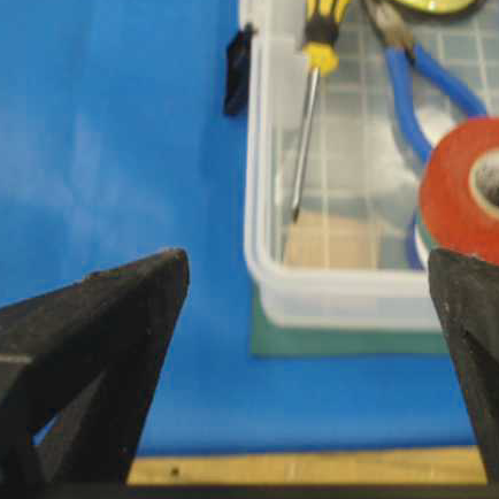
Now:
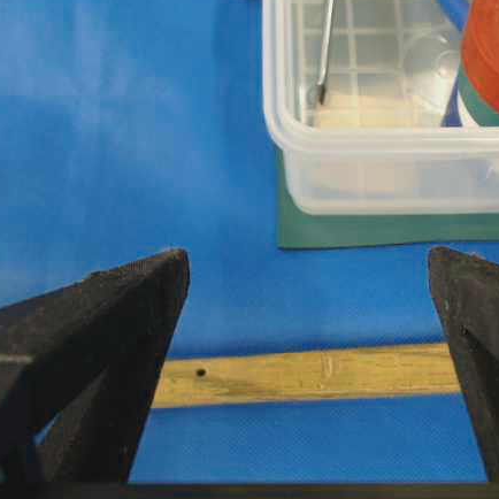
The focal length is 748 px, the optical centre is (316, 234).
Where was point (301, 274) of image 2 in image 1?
[270, 381]
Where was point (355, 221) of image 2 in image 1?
[320, 334]
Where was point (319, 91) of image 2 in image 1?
[293, 213]
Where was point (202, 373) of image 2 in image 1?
[176, 472]
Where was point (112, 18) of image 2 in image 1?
[108, 133]
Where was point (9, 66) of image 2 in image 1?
[12, 173]
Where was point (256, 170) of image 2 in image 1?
[234, 282]
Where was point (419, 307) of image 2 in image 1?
[373, 417]
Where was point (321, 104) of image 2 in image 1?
[294, 223]
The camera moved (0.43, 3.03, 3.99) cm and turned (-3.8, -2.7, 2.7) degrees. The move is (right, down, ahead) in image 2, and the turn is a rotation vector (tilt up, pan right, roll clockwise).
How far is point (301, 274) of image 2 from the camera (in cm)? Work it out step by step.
In image 1: (270, 381)
Lens distortion: small
Corrected for the turn = (270, 381) rotated by (3.8, 2.7, -2.7) degrees = (311, 331)
Disparity in y = 331 − 274 = 57 px
Pixels from centre = 331 − 234 = 97 px
Depth = (focal length × move down − pixels from centre × move ahead) / disparity = (748 × 3.03 − 97 × 3.99) / 57 = (2266.44 − 387.03) / 57 = 1879.41 / 57 = 33.0 cm
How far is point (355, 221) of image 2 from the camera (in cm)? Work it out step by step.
In image 1: (320, 334)
Lens distortion: small
Corrected for the turn = (320, 334) rotated by (3.8, 2.7, -2.7) degrees = (359, 283)
Disparity in y = 283 − 221 = 62 px
Pixels from centre = 283 − 234 = 49 px
Depth = (focal length × move down − pixels from centre × move ahead) / disparity = (748 × 3.03 − 49 × 3.99) / 62 = (2266.44 − 195.51) / 62 = 2070.93 / 62 = 33.4 cm
